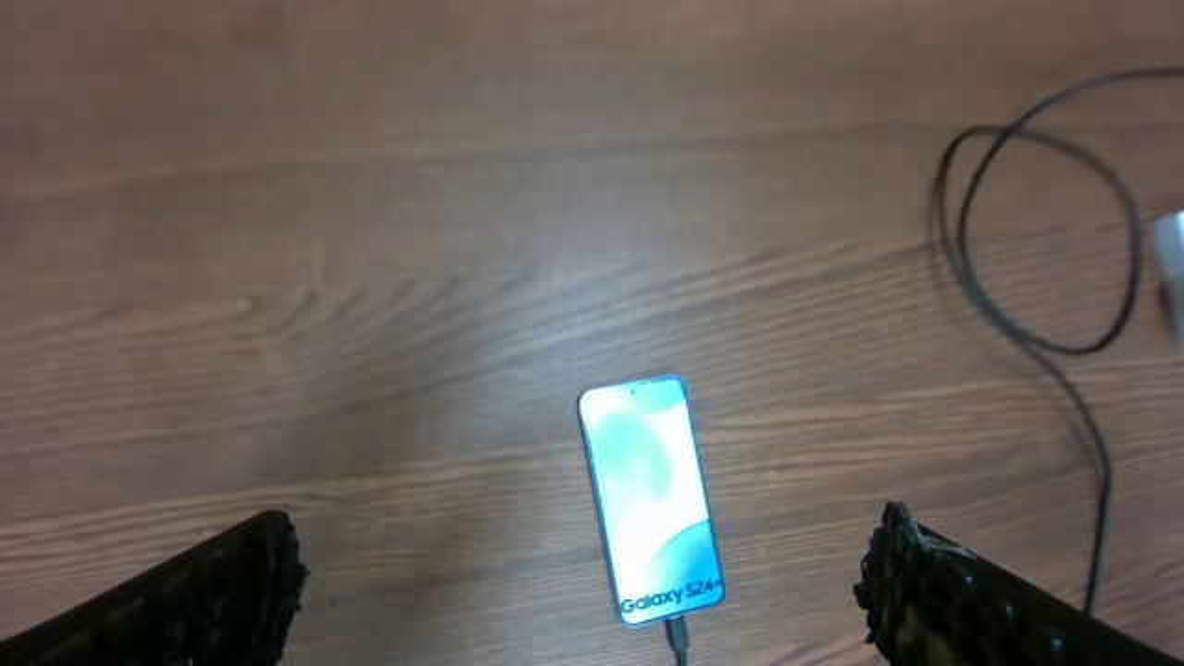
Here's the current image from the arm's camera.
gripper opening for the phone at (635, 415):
8 centimeters
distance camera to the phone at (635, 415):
41 centimeters
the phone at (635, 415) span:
16 centimeters
